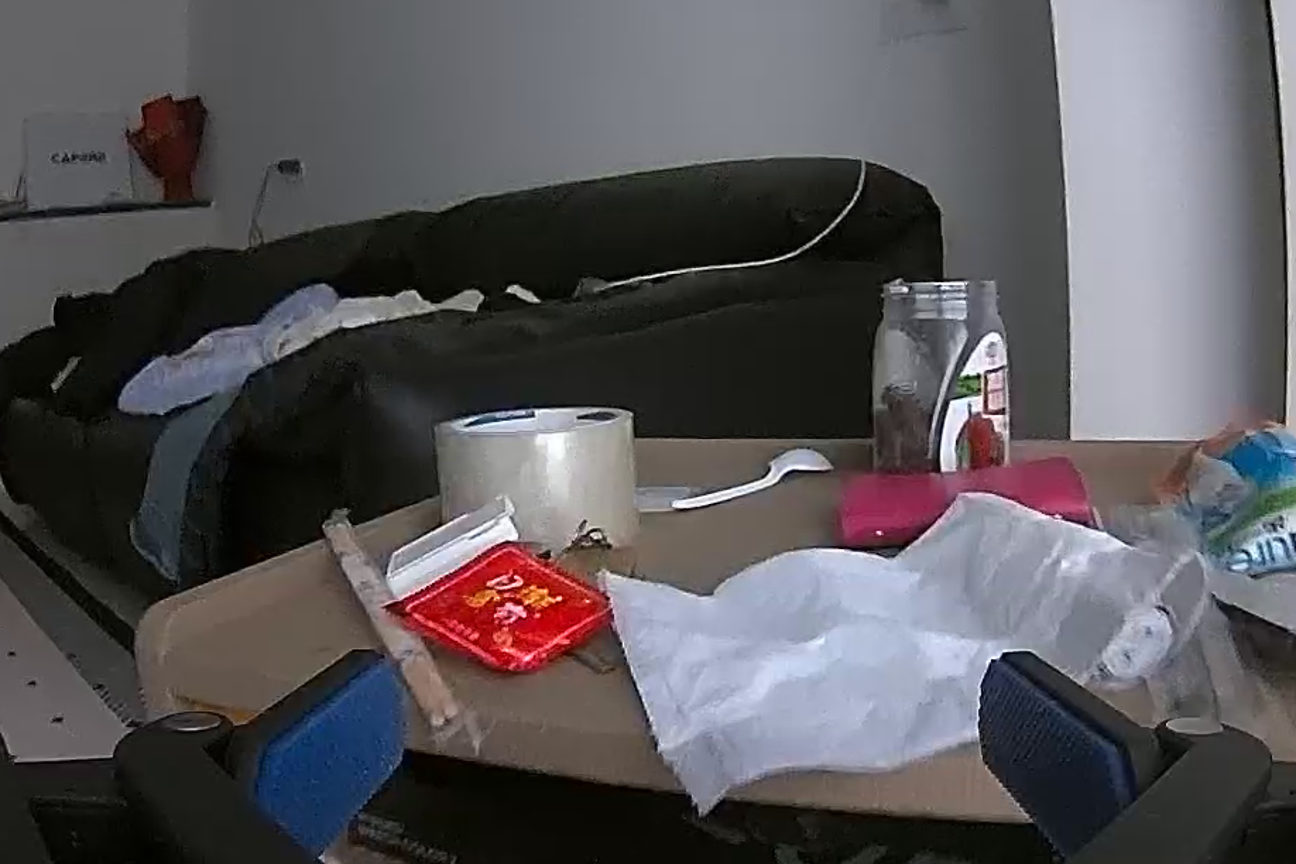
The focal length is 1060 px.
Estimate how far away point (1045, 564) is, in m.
0.292
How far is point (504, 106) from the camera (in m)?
2.396
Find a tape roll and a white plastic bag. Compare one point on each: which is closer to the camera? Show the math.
Tape roll: pixel (564, 465), depth ~ 42.3 cm
White plastic bag: pixel (846, 661), depth ~ 27.1 cm
Compare the depths: 27.1 < 42.3
Closer: white plastic bag
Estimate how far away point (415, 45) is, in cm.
261.5
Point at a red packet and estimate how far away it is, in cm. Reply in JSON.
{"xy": [510, 610], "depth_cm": 31.6}
